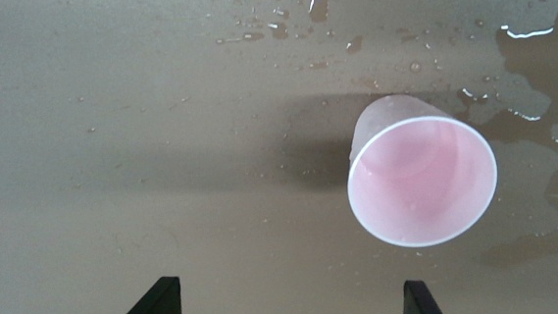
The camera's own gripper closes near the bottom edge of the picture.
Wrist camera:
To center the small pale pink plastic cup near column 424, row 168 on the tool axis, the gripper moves 0.086 m to the right and 0.045 m up.
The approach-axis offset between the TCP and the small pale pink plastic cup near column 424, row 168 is 0.110 m.
